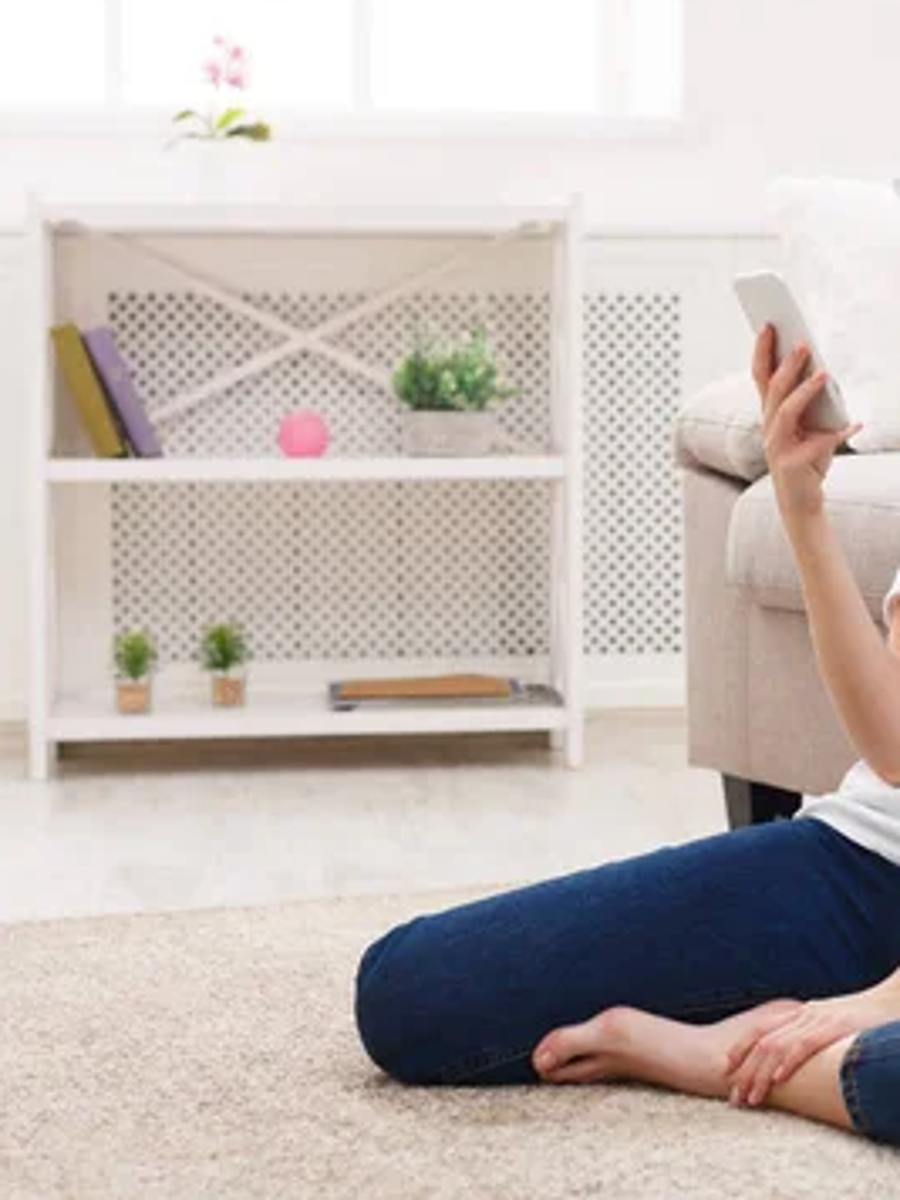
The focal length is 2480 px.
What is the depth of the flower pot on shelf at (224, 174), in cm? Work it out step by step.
Edges: (166, 169), (270, 171)
Physical span ≈ 17.2 cm
Span in the image = √((270 − 166)² + (171 − 169)²) = 104 px
Distance = focal length × physical span / span in the image = 2480 × 17.2 / 104 = 410.2 cm
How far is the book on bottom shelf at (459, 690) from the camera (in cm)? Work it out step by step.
Edges: (327, 694), (554, 688)
Physical span ≈ 35.6 cm
Span in the image = √((554 − 327)² + (694 − 688)²) = 227 px
Distance = focal length × physical span / span in the image = 2480 × 35.6 / 227 = 388.9 cm
